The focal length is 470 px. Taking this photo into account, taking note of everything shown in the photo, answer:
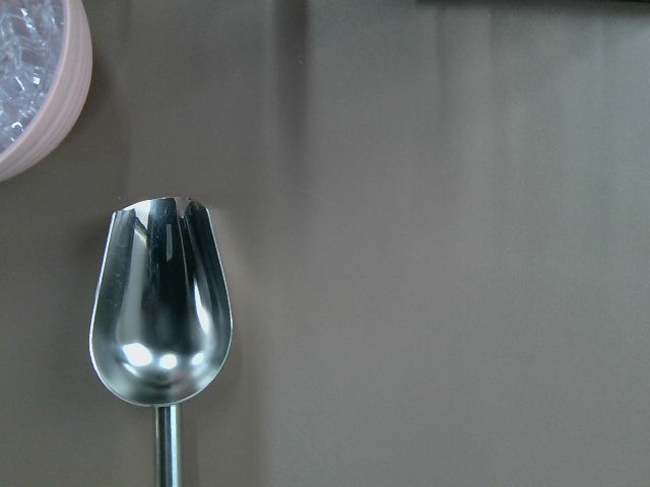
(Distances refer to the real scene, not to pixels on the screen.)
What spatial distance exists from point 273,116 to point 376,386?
0.728 feet

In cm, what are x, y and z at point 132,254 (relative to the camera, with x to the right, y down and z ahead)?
(-13.9, 0.9, 33.7)

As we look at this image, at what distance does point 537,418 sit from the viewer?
36.2cm

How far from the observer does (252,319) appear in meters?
0.361

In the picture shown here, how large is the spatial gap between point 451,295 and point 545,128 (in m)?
0.148

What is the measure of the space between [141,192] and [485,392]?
0.306m

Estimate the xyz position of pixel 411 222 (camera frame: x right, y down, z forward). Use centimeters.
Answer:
(6.6, -1.5, 36.1)

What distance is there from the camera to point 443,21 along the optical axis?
36.1 cm

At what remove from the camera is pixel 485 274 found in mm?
361

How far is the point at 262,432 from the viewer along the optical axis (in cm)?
36.0

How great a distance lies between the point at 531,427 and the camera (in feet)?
1.187

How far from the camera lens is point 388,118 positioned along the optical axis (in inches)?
14.19

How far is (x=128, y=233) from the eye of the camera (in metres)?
0.338

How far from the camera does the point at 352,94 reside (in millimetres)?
360

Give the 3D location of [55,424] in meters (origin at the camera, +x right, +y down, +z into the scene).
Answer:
(-0.208, 0.140, 0.359)

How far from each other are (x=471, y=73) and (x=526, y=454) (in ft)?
0.974

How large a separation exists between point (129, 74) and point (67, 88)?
0.303ft

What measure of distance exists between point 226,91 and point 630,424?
0.404 metres
